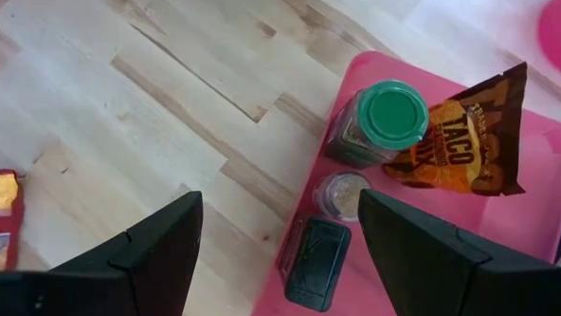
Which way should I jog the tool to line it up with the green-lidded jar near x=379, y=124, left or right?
Right.
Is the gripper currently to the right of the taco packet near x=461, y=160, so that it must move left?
No.
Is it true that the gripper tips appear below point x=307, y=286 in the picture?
No.
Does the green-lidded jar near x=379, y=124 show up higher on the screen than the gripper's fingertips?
Yes.
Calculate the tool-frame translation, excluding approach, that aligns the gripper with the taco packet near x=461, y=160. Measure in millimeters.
131 mm right, 23 mm down.
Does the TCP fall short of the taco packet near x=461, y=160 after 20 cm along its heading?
No.
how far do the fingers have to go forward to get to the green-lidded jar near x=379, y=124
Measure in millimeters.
85 mm.
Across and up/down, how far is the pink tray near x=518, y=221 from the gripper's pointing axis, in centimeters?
23.1 cm right, 10.3 cm down.
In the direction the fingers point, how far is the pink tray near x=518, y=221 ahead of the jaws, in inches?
5.9 in.
